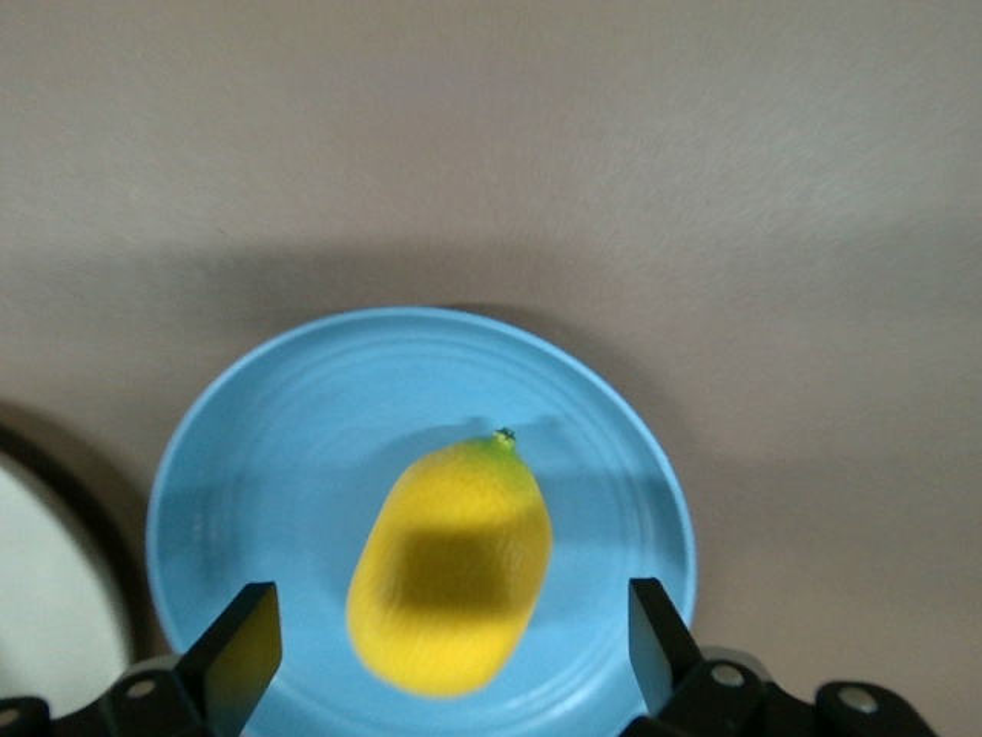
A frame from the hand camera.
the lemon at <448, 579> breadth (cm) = 5.7
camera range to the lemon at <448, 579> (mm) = 176
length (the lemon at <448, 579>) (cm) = 8.7
